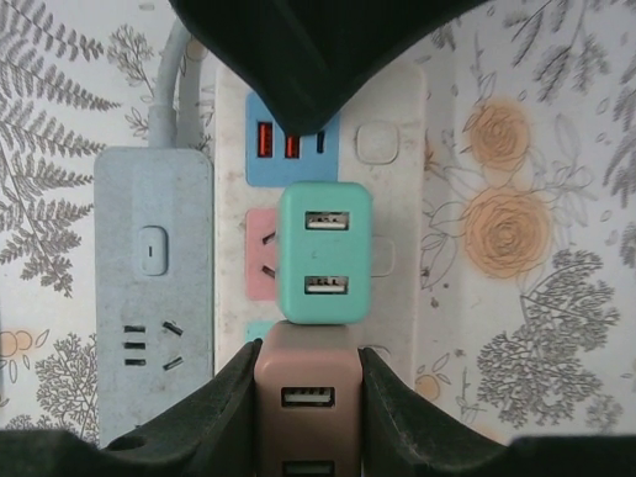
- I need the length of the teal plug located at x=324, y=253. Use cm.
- It's 3.9 centimeters long.
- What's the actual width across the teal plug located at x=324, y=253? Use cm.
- Maybe 2.5 centimeters.
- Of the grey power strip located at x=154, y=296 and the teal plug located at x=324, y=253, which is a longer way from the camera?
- That would be the grey power strip.
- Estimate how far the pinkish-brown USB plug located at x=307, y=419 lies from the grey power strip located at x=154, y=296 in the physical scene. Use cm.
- I'd say 9.6 centimeters.
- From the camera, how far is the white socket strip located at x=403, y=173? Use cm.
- 18.0 centimeters.
